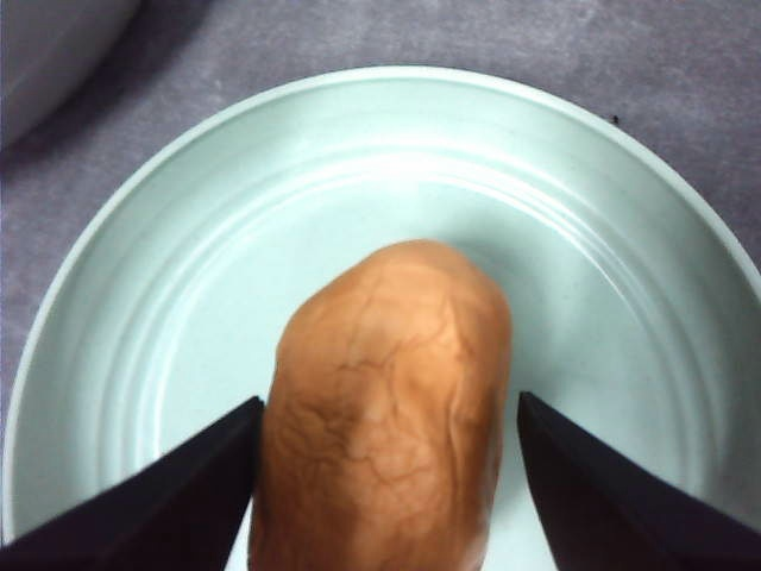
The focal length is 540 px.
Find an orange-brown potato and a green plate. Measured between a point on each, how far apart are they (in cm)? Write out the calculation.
Orange-brown potato: pixel (382, 431), depth ≈ 9.7 cm
Green plate: pixel (627, 280), depth ≈ 14.4 cm
Difference in the image plane ≈ 7.0 cm
Depth difference = 14.4 - 9.7 = 4.7 cm
Total distance = √(difference in the image plane² + depth difference²) = √(7.0² + 4.7²) = 8.4 cm
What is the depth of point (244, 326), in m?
0.165
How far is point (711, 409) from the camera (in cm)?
13.5
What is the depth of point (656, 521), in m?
0.074
